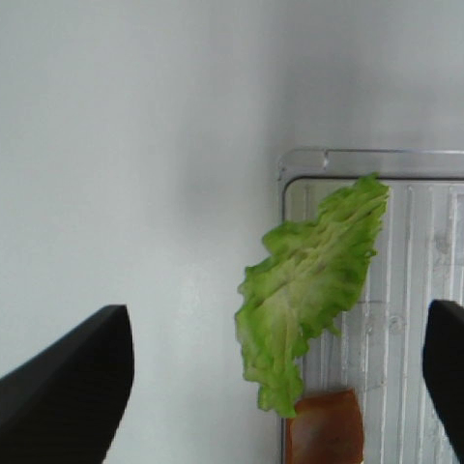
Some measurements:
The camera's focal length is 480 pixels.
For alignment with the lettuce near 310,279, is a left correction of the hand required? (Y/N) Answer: N
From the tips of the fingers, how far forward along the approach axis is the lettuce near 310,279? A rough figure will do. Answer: 103 millimetres
